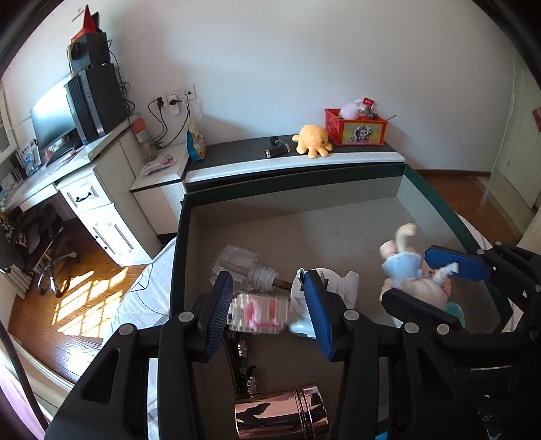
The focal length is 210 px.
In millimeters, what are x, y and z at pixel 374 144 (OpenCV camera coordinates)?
(636, -465, 1048)

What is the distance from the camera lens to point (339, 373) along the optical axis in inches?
4.85

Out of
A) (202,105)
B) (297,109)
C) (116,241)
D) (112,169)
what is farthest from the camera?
(297,109)

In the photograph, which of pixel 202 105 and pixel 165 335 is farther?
pixel 202 105

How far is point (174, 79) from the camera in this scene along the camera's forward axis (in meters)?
0.851

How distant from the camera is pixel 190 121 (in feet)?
3.129

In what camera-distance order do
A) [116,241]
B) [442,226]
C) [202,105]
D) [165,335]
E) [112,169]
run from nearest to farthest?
[165,335] < [442,226] < [112,169] < [116,241] < [202,105]

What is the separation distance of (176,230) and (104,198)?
476 mm

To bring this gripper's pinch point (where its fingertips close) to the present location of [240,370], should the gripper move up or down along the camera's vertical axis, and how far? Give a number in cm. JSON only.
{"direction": "down", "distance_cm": 7.6}

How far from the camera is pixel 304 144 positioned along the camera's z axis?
964 mm

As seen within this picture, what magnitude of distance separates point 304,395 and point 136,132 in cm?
124.0

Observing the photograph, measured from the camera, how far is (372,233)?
219mm

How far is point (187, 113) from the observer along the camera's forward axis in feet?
3.268

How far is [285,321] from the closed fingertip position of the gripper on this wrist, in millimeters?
38

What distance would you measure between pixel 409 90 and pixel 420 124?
31.6 cm

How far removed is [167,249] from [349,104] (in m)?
1.156

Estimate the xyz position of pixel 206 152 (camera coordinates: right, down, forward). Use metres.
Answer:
(-0.336, -0.397, 1.097)

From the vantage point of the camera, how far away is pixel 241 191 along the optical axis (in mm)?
215

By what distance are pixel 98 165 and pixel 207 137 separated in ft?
2.199

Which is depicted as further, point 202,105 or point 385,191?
point 202,105

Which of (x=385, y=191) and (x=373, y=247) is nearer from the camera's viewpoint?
(x=373, y=247)

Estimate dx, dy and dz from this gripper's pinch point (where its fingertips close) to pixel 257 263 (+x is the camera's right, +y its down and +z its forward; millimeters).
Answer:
(-8, 1, 52)

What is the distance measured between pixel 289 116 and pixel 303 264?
1133 millimetres

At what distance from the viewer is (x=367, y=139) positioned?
102.6cm

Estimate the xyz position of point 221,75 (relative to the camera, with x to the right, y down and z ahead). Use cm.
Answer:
(-23.9, -78.2, 89.1)

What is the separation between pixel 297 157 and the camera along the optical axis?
0.959 meters

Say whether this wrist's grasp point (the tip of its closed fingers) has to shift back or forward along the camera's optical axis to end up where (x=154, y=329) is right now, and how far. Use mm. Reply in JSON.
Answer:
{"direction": "back", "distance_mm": 59}
